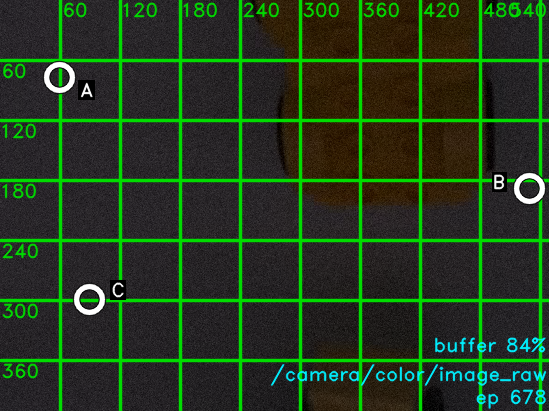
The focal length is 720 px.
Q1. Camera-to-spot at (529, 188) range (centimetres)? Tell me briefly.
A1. 23.0 centimetres.

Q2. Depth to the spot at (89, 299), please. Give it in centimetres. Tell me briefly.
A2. Roughly 29.8 centimetres from the viewpoint.

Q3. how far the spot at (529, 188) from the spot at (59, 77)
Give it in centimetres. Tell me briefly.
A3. Best guess: 15.6 centimetres.

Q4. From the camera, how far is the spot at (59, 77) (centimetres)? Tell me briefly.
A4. Estimated at 23.7 centimetres.

